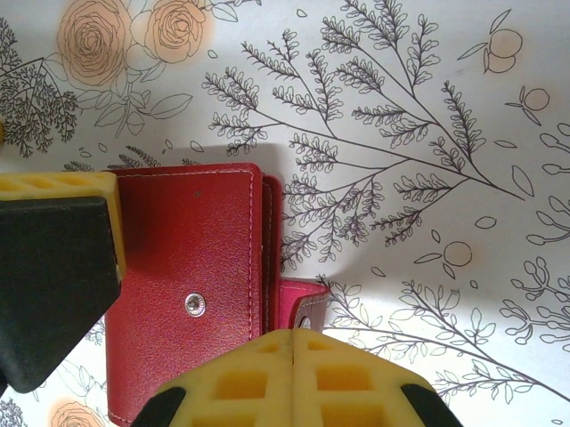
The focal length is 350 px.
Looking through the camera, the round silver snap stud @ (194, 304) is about 12.9 centimetres away.
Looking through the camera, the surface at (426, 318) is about 12.4 centimetres away.
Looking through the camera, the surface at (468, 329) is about 12.1 centimetres away.
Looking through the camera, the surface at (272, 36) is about 13.0 centimetres away.
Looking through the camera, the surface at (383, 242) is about 12.6 centimetres away.
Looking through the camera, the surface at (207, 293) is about 12.7 centimetres away.
